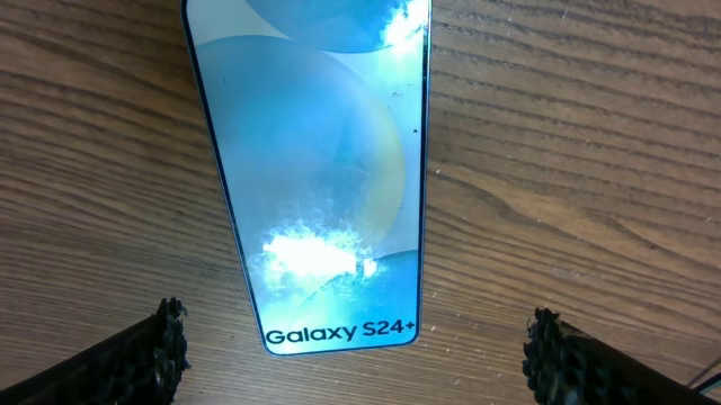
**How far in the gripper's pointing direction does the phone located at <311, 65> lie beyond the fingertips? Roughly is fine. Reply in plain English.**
In the pointing direction, the distance still to close between the jaws and the phone located at <311, 65> is 5 centimetres.

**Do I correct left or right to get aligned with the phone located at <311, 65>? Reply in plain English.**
To reach the phone located at <311, 65>, the hand has to go left.

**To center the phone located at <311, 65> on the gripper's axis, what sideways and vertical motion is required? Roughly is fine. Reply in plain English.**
To line the gripper up with the phone located at <311, 65> in its own frame, it should move 2 centimetres to the left and 6 centimetres up.

